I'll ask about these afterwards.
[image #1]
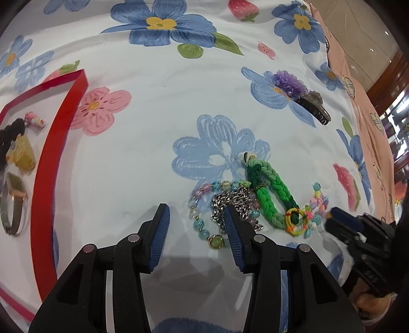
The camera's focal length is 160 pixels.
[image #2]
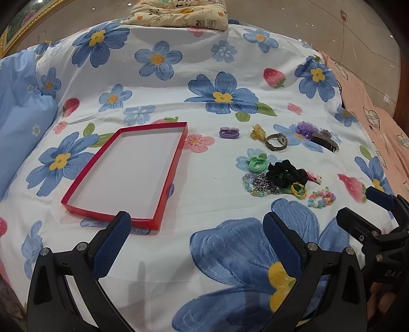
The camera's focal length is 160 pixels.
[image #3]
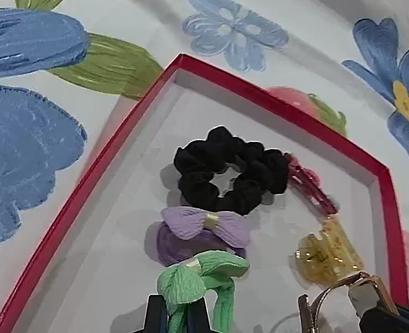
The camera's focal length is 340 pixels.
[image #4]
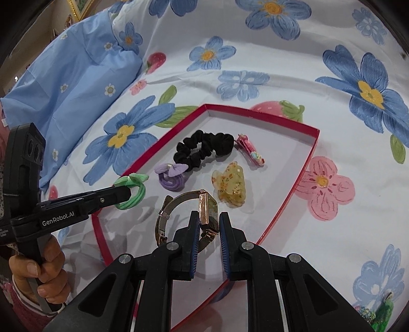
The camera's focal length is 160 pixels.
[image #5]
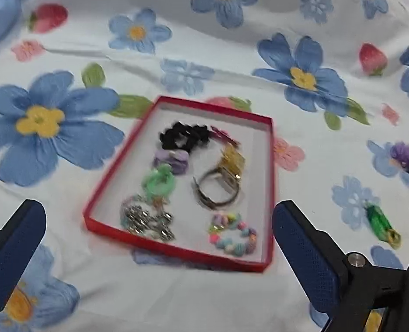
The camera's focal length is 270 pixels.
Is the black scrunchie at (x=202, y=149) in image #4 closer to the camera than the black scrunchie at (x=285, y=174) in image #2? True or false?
true

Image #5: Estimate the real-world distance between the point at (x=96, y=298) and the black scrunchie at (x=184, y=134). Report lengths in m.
0.283 m

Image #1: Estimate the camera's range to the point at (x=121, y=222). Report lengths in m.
0.105 m

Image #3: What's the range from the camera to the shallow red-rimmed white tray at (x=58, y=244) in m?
0.140 m

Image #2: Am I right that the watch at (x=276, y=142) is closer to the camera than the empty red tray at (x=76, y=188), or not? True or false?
false

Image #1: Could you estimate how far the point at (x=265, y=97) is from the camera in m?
0.214 m

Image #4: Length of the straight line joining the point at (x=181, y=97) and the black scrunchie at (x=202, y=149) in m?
0.203 m

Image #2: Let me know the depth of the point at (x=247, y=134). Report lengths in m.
0.383 m

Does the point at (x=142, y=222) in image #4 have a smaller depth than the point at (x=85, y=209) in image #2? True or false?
true

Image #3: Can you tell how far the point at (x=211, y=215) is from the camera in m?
0.175 m

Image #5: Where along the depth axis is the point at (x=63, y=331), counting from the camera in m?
0.171 m

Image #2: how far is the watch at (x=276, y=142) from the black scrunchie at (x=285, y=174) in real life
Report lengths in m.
0.140 m

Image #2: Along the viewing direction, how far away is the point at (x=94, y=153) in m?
0.357 m

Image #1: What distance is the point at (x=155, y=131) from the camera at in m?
0.146 m

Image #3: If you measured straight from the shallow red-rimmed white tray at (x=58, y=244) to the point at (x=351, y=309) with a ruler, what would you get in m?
0.180 m

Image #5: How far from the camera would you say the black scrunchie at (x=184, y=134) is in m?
0.419 m

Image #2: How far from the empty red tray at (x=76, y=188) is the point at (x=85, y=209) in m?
0.064 m

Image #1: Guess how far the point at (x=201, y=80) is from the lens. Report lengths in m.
0.193 m

